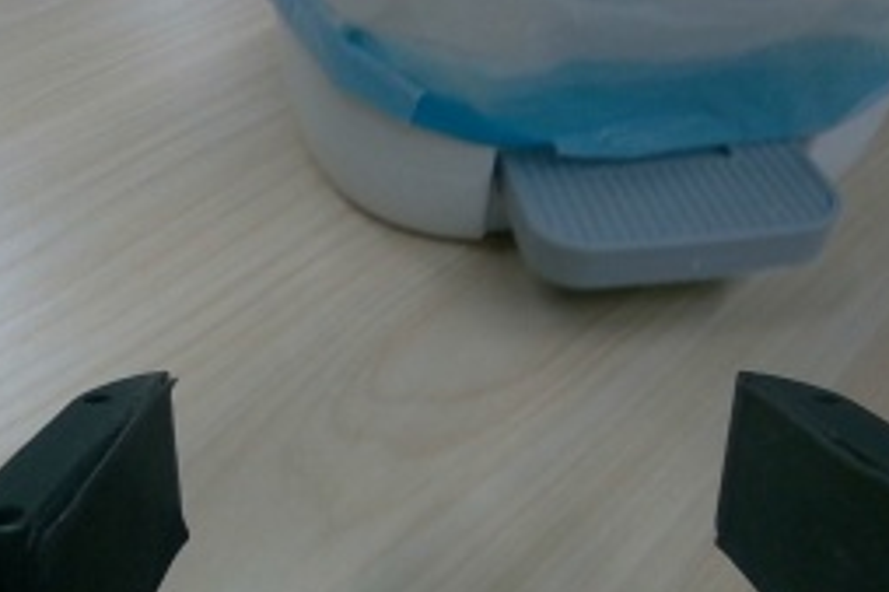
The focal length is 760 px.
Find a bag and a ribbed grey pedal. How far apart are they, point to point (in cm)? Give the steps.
Bag: pixel (614, 50), depth ≈ 16.1 cm
Ribbed grey pedal: pixel (719, 211), depth ≈ 17.0 cm
Difference across the image ≈ 4.2 cm
Depth difference = 17.0 - 16.1 = 0.9 cm
Straight-line distance = sqrt(difference across the image^2 + depth difference^2) = sqrt(4.2^2 + 0.9^2) = 4.3 cm
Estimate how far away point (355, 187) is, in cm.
20.7
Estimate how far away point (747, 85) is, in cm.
17.1
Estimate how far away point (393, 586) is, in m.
0.14
